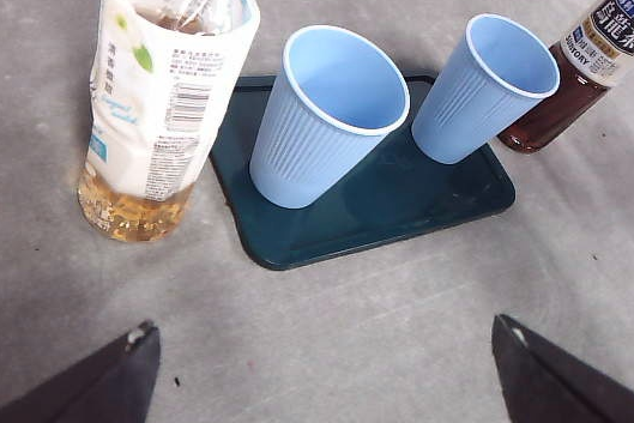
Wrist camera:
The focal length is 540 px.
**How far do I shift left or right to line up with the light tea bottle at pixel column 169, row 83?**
Left: 2.6 in.

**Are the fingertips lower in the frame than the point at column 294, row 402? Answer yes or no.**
No.

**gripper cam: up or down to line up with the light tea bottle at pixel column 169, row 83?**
Up.

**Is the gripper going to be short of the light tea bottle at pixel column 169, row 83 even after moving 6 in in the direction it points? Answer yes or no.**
No.

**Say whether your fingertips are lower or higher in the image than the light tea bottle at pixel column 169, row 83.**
Lower.

